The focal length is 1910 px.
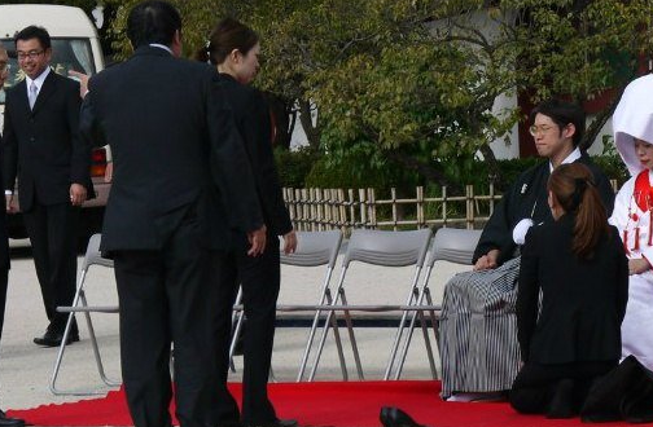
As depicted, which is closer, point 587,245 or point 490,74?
point 587,245

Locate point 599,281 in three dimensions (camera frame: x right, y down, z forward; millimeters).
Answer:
(1163, 290, 8205)

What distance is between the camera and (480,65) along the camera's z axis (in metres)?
20.5

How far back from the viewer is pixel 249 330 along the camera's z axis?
8.00 m

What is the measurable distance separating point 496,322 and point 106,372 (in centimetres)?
266

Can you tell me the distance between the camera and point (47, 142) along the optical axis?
11.7 m

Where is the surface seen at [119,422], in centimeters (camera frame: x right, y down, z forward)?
(-92, 93, 849)

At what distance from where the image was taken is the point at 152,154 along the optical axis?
23.3 feet

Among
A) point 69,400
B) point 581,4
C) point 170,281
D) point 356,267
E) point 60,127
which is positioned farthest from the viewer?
point 581,4

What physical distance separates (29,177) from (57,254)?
0.53m

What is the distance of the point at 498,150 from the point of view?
26638 mm

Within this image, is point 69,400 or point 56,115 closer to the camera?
point 69,400

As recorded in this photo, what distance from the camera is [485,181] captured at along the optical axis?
21.9m

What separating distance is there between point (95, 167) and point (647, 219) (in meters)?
11.0

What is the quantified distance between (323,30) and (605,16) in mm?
3483

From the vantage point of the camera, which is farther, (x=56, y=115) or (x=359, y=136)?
(x=359, y=136)

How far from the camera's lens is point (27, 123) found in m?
11.8

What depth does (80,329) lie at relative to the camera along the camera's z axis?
42.3ft

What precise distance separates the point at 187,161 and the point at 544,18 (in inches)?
498

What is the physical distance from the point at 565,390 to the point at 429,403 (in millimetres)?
836

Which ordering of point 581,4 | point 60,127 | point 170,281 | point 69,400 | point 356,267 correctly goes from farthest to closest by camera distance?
1. point 581,4
2. point 356,267
3. point 60,127
4. point 69,400
5. point 170,281

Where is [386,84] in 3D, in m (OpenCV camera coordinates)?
(0.63, -1.34, 19.88)

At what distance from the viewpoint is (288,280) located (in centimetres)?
1613
